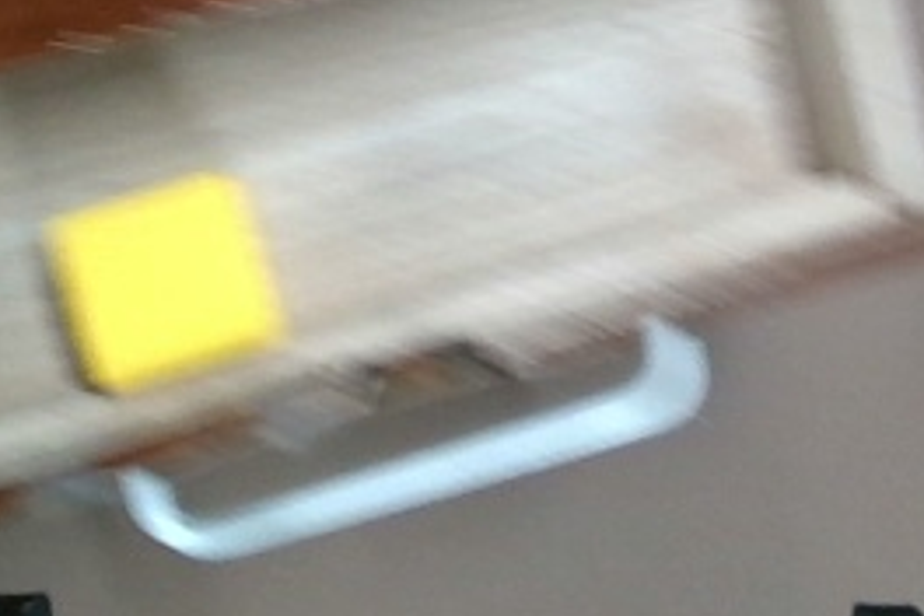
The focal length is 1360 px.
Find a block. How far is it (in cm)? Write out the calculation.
Position in the image: (162, 278)
Edges: (61, 318), (264, 250)
Size in the image = sqrt((264 - 61)^2 + (318 - 250)^2) = 214 px
True size ≈ 6.0 cm
Distance = focal length * true size / size in the image = 1360 * 6.0 / 214 = 38.1 cm
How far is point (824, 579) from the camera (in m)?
0.574
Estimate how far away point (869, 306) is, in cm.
58.2
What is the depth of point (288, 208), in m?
0.423
